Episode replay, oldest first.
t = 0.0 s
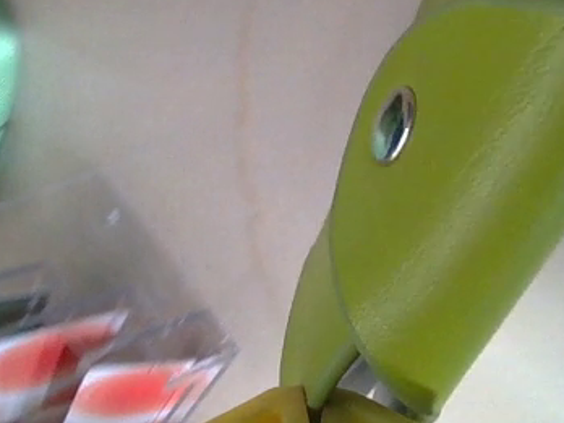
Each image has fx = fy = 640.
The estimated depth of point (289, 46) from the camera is 191 millimetres.
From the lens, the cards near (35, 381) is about 274 millimetres away.
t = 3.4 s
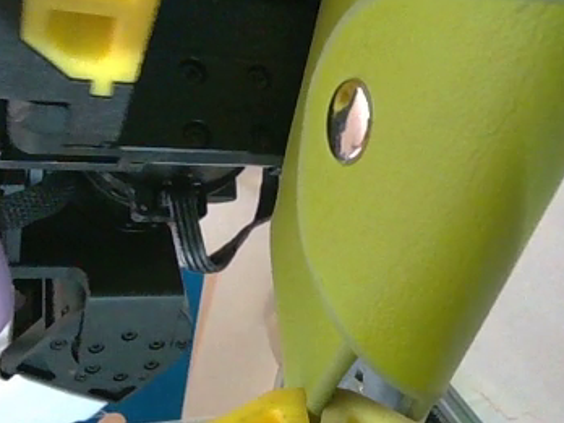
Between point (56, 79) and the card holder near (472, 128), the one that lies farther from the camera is point (56, 79).
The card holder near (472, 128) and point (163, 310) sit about 195 millimetres from each other.
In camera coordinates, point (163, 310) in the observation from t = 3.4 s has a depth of 245 millimetres.
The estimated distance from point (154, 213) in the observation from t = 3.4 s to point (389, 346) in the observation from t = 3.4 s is 140 millimetres.
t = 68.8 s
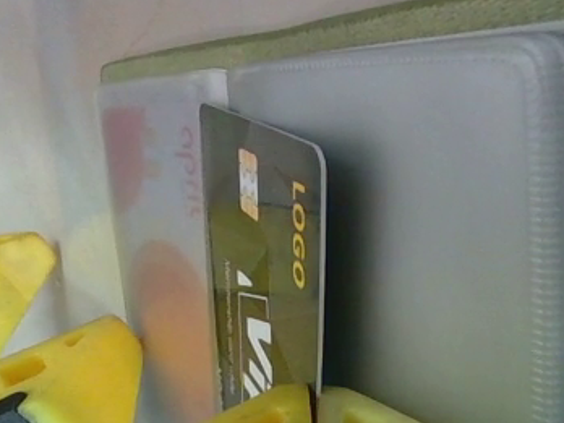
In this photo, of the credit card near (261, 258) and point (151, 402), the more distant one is point (151, 402).
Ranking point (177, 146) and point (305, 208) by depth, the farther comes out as point (177, 146).
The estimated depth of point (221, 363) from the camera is 139 millimetres.
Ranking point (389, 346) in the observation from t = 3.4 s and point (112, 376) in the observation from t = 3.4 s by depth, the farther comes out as point (112, 376) in the observation from t = 3.4 s.
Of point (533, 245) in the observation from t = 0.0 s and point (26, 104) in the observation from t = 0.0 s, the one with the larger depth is point (26, 104) in the observation from t = 0.0 s.
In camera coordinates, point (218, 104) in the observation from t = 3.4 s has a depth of 143 millimetres.
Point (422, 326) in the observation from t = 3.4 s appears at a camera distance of 82 millimetres.
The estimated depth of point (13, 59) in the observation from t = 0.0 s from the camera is 296 millimetres.
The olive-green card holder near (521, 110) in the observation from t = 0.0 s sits 60 millimetres from the camera.
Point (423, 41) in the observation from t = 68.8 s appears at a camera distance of 85 millimetres.
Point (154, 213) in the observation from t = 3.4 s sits 211 millimetres from the camera.
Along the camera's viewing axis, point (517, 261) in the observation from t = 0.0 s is 68 millimetres out.
